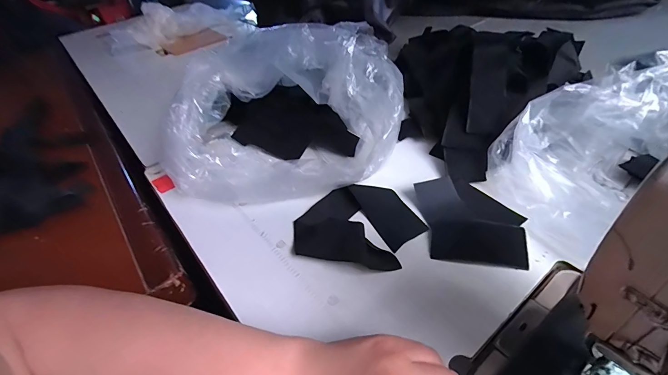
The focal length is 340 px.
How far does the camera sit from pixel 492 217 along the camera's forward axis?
395 millimetres

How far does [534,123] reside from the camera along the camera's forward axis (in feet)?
1.455

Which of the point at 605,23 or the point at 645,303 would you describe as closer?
the point at 645,303

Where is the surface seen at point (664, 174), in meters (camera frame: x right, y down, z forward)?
(0.139, -0.005, 0.142)

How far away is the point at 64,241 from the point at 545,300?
0.641 meters

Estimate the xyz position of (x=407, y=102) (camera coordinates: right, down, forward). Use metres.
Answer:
(0.132, -0.151, 0.604)

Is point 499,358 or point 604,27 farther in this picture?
point 604,27

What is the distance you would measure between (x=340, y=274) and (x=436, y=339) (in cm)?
11.1

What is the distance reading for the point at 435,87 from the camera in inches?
22.93

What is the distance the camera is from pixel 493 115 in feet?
1.562

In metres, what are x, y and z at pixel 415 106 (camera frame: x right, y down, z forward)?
(0.143, -0.141, 0.594)

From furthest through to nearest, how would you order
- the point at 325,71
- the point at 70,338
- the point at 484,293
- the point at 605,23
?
the point at 605,23, the point at 325,71, the point at 484,293, the point at 70,338

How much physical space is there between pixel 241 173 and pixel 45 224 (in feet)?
0.956

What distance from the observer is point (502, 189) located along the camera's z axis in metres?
0.424

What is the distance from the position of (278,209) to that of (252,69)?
22.2cm

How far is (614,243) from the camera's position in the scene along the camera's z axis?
0.169 metres

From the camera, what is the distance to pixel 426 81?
60.9cm

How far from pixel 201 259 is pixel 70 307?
0.549 ft

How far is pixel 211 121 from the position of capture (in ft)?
1.708

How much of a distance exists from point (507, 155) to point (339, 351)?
33.9cm

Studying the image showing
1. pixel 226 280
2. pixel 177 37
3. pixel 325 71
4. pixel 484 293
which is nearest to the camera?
pixel 484 293

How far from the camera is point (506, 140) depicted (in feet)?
1.451

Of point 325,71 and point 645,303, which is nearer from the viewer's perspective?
point 645,303
